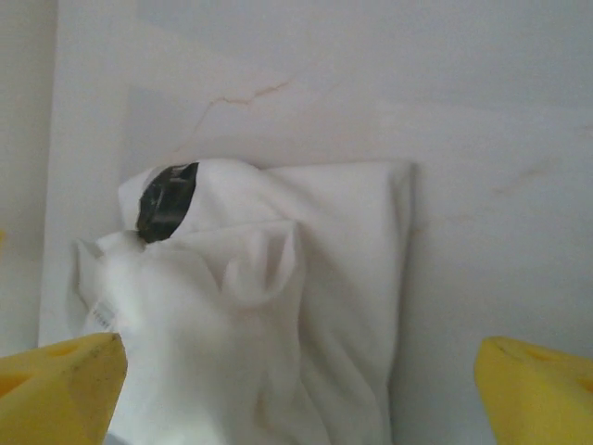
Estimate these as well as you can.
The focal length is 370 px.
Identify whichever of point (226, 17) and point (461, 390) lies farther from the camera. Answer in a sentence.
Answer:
I'd go with point (226, 17).
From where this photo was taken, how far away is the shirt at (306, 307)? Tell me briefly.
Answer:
Close to 154 millimetres.
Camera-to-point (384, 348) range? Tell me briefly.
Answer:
144 millimetres or so.
